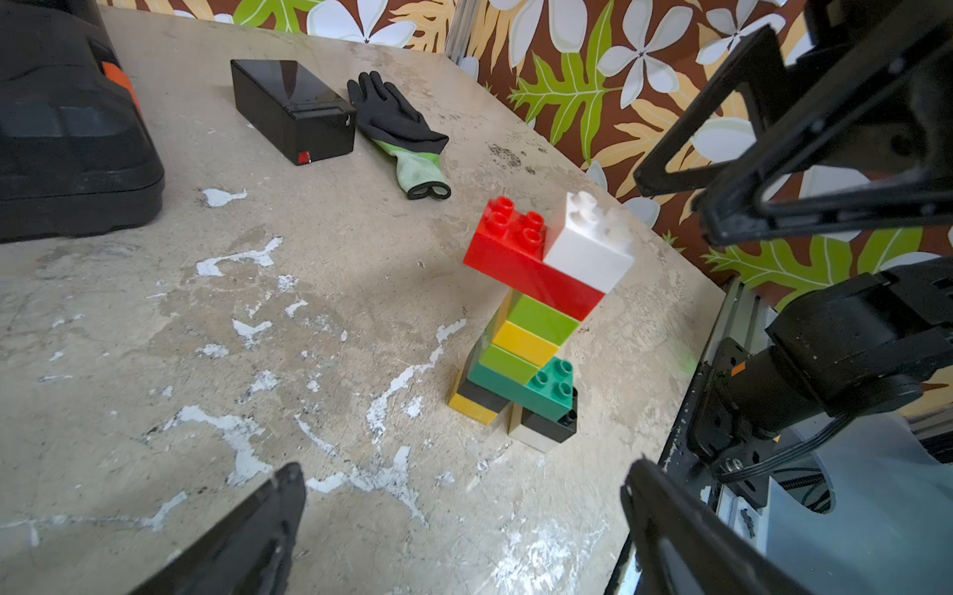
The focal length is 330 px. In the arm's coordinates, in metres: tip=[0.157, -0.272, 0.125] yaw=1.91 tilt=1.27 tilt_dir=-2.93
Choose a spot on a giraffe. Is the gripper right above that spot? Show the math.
Giraffe: pixel (531, 329)
Going straight down, the gripper lands at: (389, 553)
Gap right in the picture ≈ 0.040 m
Gap up in the picture ≈ 0.076 m
Picture right, in the arm's axes = (cos(yaw), sin(yaw)) = (cos(1.91), sin(1.91)) = (-0.333, 0.943)
Picture up, in the arm's axes = (-sin(yaw), cos(yaw)) = (-0.943, -0.333)
Move = gap right * picture right + gap up * picture up = 0.040 * (-0.333, 0.943) + 0.076 * (-0.943, -0.333) = (-0.085, 0.012) m
Target = tip + move = (0.157, -0.272) + (-0.085, 0.012) = (0.072, -0.260) m
Length of the move = sqrt((-0.085)^2 + 0.012^2) = 0.086 m
Lined up (within 0.02 m)? 0.086 >= 0.02, so no
